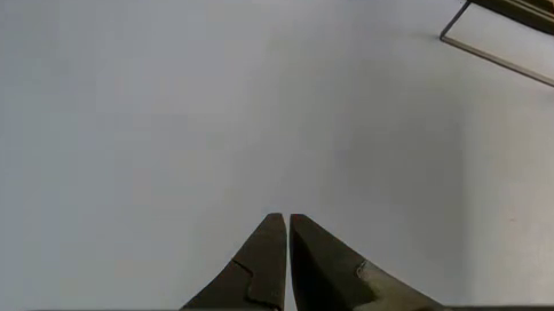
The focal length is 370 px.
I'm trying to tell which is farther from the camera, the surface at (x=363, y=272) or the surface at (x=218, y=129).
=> surface at (x=218, y=129)
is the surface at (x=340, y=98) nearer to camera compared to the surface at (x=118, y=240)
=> No.
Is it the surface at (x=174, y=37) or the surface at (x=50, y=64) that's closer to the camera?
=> surface at (x=50, y=64)
